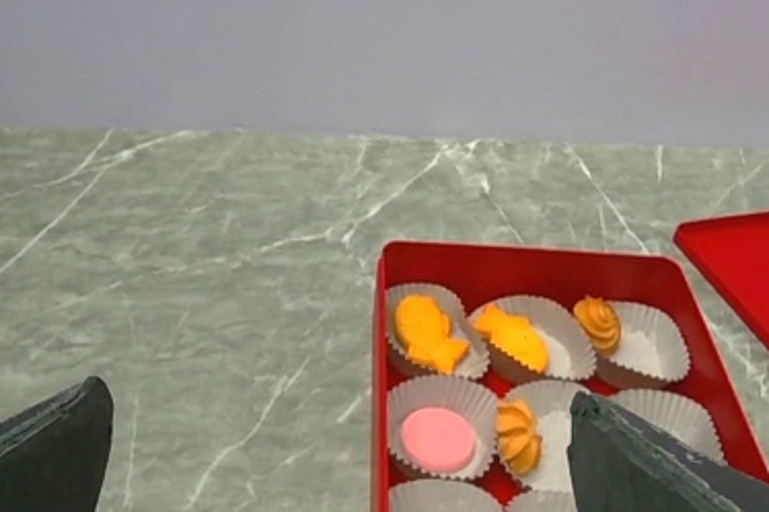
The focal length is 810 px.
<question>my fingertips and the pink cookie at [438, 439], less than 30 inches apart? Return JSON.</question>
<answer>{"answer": true}</answer>
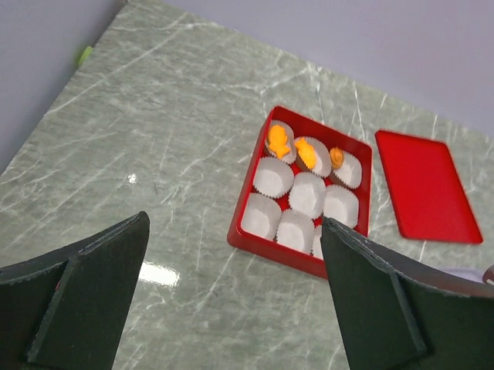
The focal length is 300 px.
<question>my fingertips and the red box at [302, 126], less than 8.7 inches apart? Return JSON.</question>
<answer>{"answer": false}</answer>
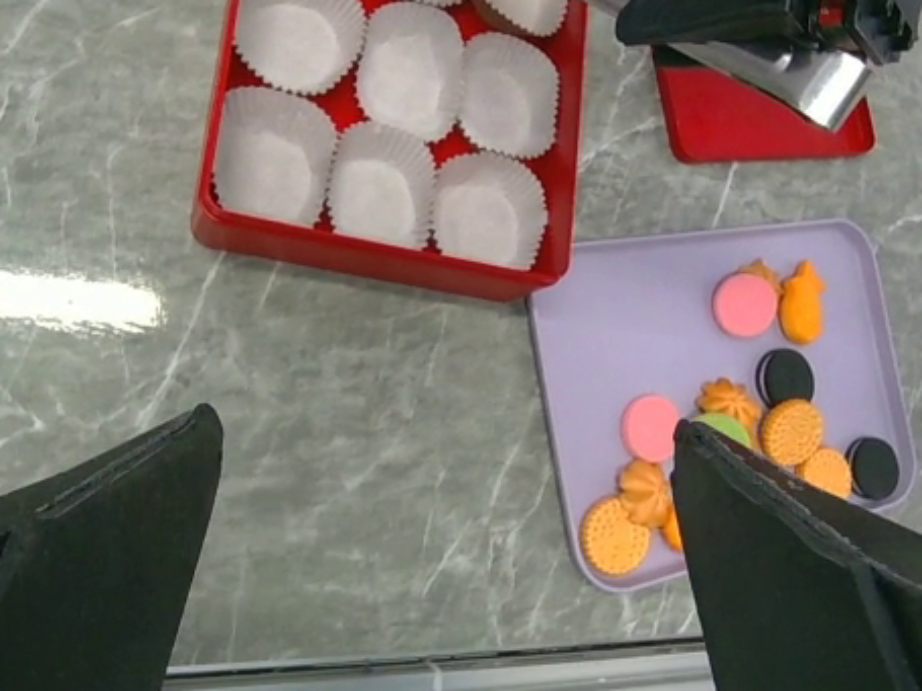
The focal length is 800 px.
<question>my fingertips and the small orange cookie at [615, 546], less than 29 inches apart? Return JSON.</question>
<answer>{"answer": true}</answer>
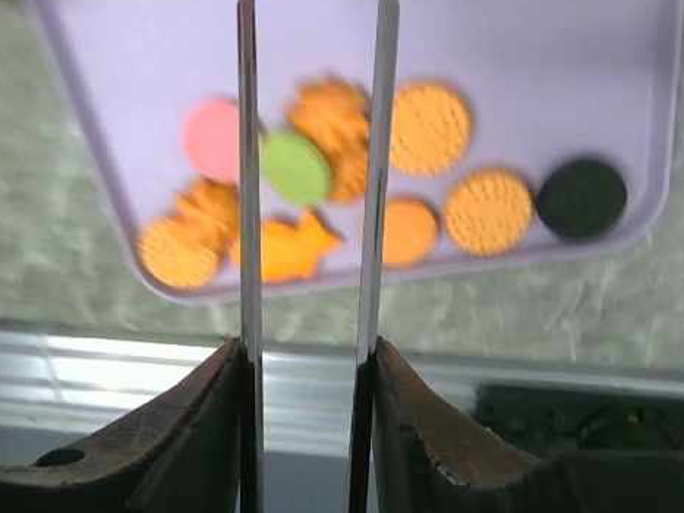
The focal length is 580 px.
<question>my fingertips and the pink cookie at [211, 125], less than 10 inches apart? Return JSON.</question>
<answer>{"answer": true}</answer>
